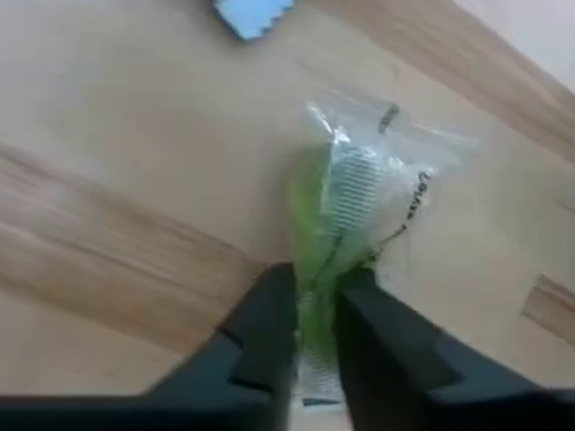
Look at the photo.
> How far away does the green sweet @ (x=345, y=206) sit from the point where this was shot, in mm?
Close to 98 mm.
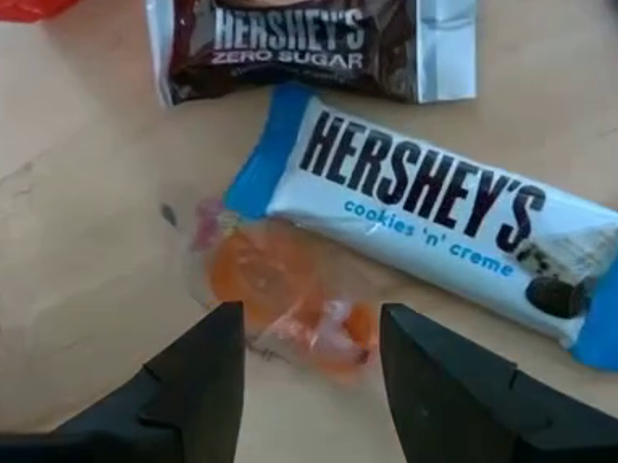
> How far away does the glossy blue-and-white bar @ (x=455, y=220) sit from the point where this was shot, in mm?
Close to 113 mm.
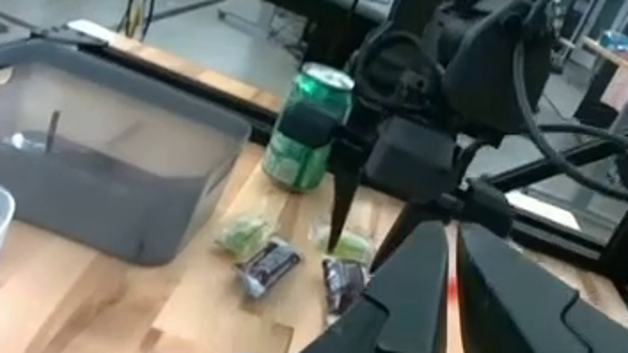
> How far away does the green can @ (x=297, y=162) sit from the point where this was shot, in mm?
Close to 582 mm.
